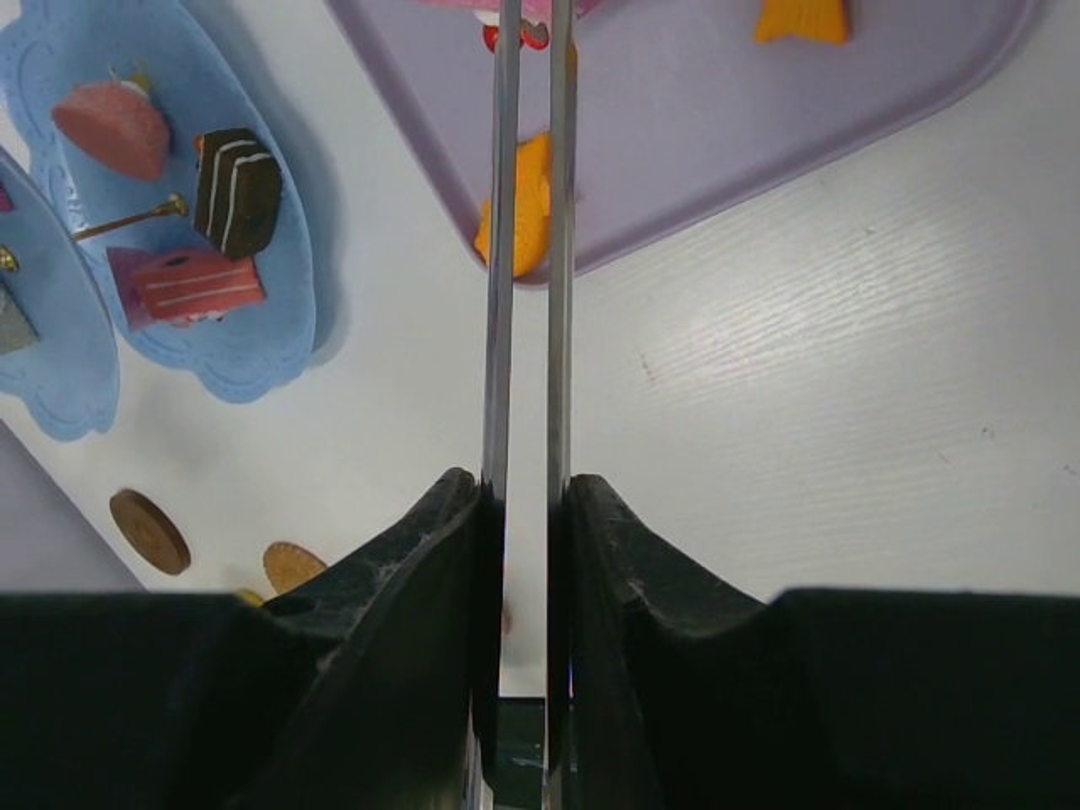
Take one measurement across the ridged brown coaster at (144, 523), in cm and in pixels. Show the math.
Physical size ≈ 10.6 cm
Opposite edges: (117, 493), (183, 570)
Size in pixels = √((183 - 117)² + (570 - 493)²) = 101 px
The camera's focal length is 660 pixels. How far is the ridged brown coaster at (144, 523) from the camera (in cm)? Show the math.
Distance from the camera = focal length · physical size / size in pixels = 660 · 10.6 / 101 = 69.3 cm
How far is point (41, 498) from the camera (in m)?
0.799
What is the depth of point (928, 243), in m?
0.226
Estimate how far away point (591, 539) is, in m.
0.100
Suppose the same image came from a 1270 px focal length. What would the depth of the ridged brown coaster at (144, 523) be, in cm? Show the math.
Distance from the camera = focal length · physical size / size in pixels = 1270 · 10.6 / 101 = 133.3 cm
